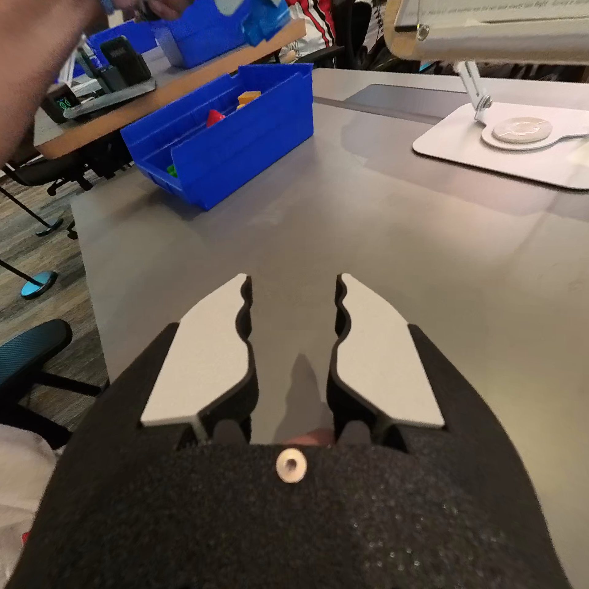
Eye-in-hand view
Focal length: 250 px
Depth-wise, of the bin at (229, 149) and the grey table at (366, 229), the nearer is the grey table.
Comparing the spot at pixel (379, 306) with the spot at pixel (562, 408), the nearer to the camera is the spot at pixel (379, 306).
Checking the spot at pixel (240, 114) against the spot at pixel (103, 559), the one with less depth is the spot at pixel (103, 559).
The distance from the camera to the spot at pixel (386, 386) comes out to 69 mm.
